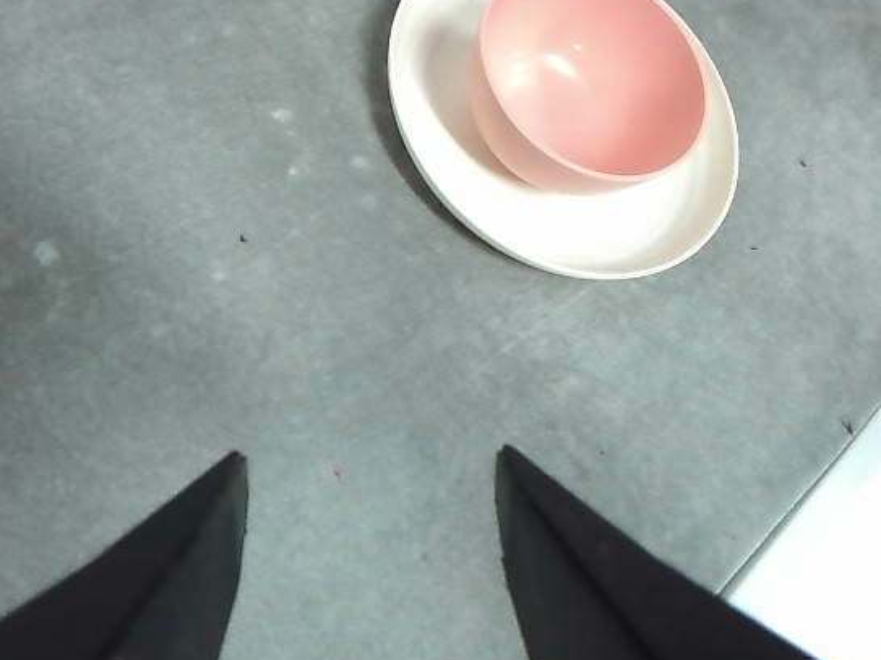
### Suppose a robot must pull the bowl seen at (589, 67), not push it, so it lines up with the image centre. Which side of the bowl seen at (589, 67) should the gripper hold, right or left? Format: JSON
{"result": "left"}

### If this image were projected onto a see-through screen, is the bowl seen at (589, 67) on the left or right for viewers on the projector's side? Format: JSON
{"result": "right"}

